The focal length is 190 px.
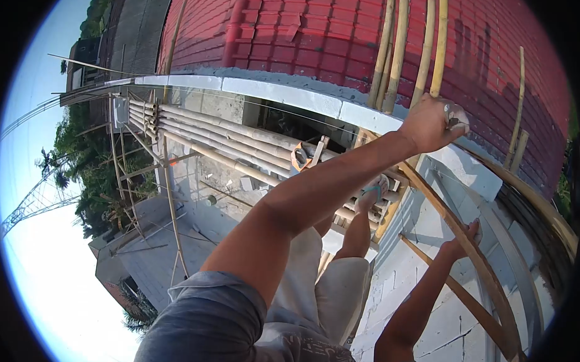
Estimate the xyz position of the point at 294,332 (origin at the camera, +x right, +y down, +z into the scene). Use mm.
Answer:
(5, 224, 217)

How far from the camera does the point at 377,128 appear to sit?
0.597 metres

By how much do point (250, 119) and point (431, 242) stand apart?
2464 millimetres

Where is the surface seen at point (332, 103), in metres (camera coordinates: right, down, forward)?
(0.151, -0.278, 0.635)

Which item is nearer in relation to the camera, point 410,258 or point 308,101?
point 308,101

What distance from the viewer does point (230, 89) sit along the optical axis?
805mm

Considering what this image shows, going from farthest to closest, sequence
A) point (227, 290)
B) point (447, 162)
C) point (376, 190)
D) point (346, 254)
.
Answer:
point (376, 190), point (346, 254), point (447, 162), point (227, 290)

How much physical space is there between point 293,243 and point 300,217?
374mm

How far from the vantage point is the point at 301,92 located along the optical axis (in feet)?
2.182

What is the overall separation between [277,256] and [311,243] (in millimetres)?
435

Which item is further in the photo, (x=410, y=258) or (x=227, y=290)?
(x=410, y=258)

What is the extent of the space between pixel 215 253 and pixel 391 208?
1021 mm

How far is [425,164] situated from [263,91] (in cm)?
146.4

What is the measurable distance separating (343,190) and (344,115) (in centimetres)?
45.8

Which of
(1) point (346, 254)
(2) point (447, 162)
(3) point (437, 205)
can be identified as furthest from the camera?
(1) point (346, 254)

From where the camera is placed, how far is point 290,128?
18.731ft

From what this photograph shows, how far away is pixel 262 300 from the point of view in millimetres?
156

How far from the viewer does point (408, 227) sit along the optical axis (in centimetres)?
126.9

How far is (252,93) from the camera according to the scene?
754mm

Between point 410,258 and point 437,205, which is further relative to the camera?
point 410,258

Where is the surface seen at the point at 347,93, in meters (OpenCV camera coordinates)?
(0.442, -0.677, 1.328)

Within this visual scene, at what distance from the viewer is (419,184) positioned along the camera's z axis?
336 mm

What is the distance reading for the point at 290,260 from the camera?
543 millimetres
